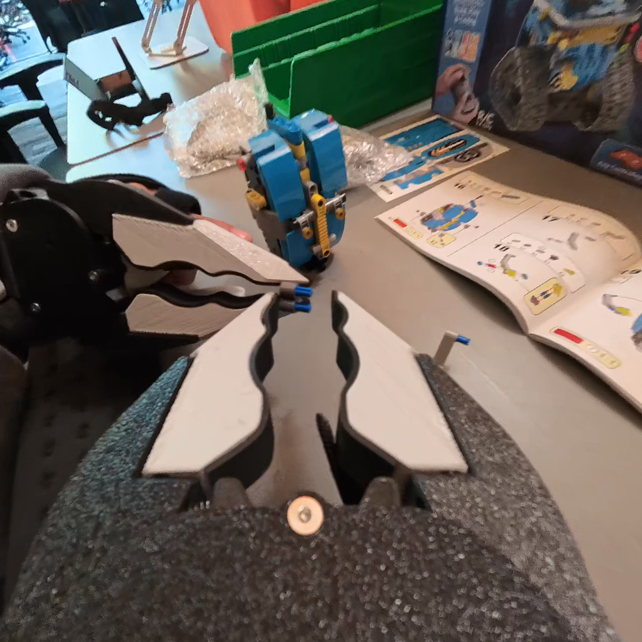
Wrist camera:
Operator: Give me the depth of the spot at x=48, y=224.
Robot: Around 14.1 cm
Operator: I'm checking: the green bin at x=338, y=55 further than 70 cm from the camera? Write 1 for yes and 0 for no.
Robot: 0
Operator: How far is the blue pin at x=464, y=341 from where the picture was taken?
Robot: Around 20.2 cm
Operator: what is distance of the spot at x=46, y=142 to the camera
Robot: Around 231.2 cm
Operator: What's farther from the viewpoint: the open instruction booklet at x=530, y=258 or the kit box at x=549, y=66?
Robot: The kit box
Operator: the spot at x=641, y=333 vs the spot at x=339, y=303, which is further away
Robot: The spot at x=641, y=333
